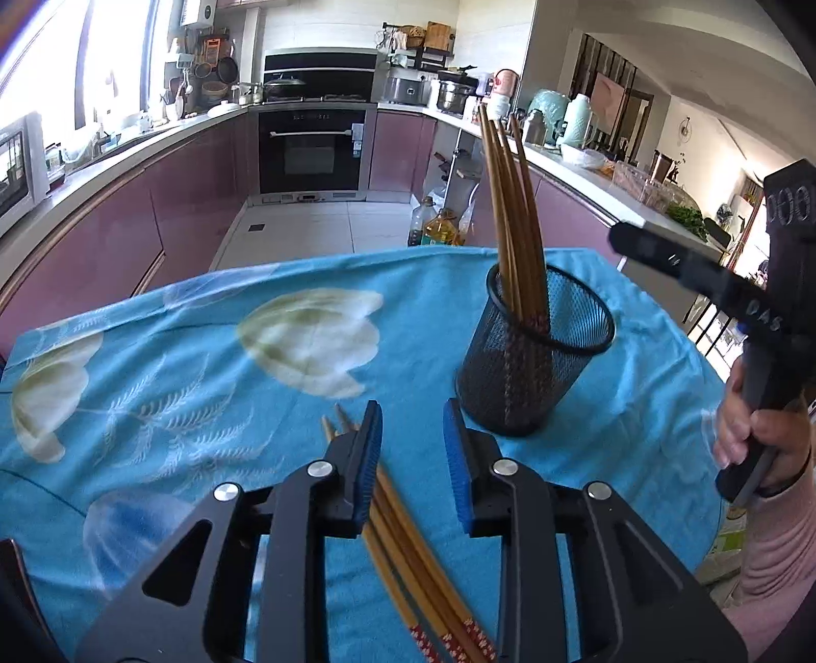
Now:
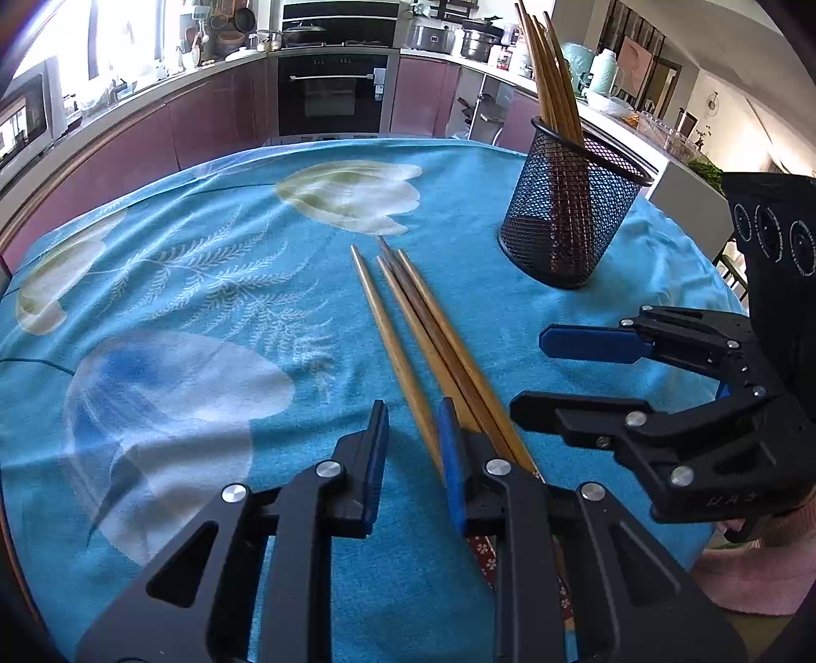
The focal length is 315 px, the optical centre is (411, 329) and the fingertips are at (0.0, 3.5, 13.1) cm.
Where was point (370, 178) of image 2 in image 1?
[330, 316]
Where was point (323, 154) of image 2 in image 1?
[284, 283]
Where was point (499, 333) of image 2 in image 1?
[447, 501]
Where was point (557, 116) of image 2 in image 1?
[520, 274]
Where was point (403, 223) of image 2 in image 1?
[362, 380]
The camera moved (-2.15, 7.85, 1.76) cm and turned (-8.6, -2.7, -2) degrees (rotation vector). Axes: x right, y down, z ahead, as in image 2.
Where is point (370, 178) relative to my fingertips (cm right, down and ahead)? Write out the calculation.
Same point in image 1: (330, 316)
Lens distortion: too large to triangulate
Depth by eye ≈ 25.4 cm
Right of the camera ≈ -3.6 cm
Down from the camera ≈ -13.3 cm
Offset = (right, down, depth) - fingertips = (-3.6, -13.3, 25.4) - (0.0, 3.5, 13.1) = (-3.6, -16.8, 12.3) cm
Would closing now pinch that exact spot? no
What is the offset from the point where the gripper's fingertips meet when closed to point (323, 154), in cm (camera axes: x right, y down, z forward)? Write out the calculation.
Same point in image 1: (284, 283)
Lens distortion: too large to triangulate
Depth by eye ≈ 26.3 cm
Right of the camera ≈ -8.5 cm
Down from the camera ≈ -17.0 cm
Offset = (right, down, depth) - fingertips = (-8.5, -17.0, 26.3) - (0.0, 3.5, 13.1) = (-8.5, -20.5, 13.2) cm
Would closing now pinch that exact spot? no
